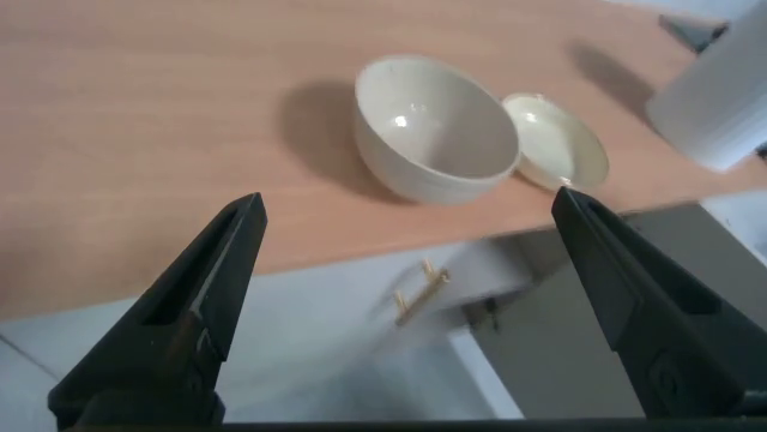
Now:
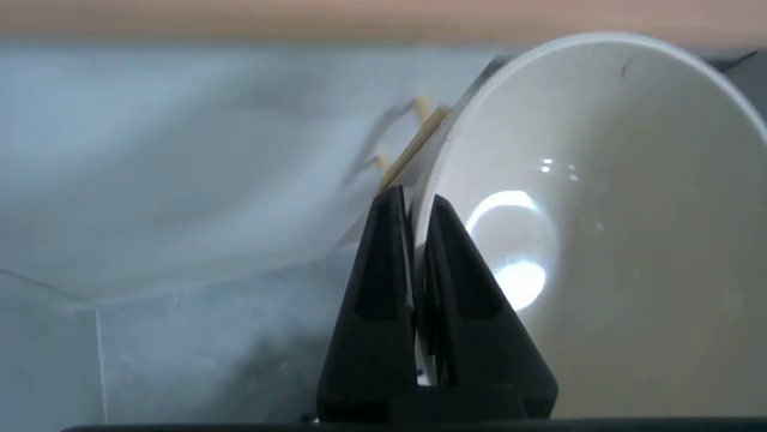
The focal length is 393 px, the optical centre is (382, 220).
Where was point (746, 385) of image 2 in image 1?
out of view
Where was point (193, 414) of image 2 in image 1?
out of view
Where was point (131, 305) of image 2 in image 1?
out of view
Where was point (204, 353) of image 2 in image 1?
out of view
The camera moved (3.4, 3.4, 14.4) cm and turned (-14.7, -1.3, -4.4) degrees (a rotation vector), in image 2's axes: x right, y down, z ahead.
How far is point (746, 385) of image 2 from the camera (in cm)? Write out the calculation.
Same point in image 1: out of view, so can't triangulate
Estimated depth ~ 12.8 cm
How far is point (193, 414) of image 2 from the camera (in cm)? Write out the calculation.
Same point in image 1: out of view, so can't triangulate
Estimated depth ~ 72.1 cm
